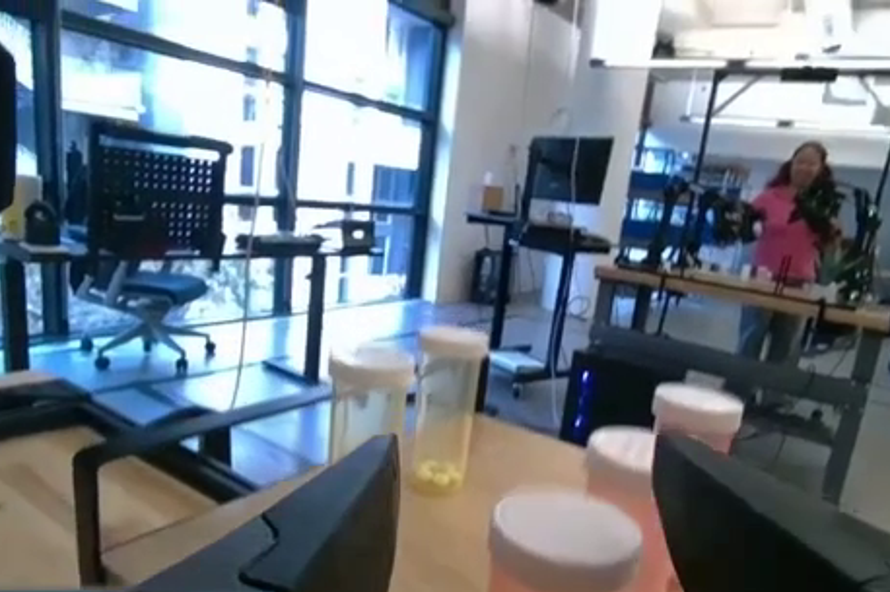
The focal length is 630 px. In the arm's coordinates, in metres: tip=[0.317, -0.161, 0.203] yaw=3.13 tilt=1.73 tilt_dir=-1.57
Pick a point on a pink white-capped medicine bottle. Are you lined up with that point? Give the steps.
Pink white-capped medicine bottle: pixel (566, 540)
Where the gripper would land, going straight down: (530, 512)
Gap right in the image ≈ 0.005 m
Gap up in the image ≈ -0.007 m
Image right, in the arm's axes = (cos(yaw), sin(yaw)) = (cos(3.13), sin(3.13)) = (-1.000, 0.012)
Image up, in the arm's axes = (-sin(yaw), cos(yaw)) = (-0.012, -1.000)
Move = gap right × image right + gap up × image up = 0.005 × (-1.000, 0.012) + (-0.007) × (-0.012, -1.000) = (-0.005, 0.007) m
Target = tip + move = (0.317, -0.161) + (-0.005, 0.007) = (0.312, -0.154) m
Distance to move = √((-0.005)² + 0.007²) = 0.009 m
Lined up (within 0.02 m)? 0.009 < 0.02, so yes
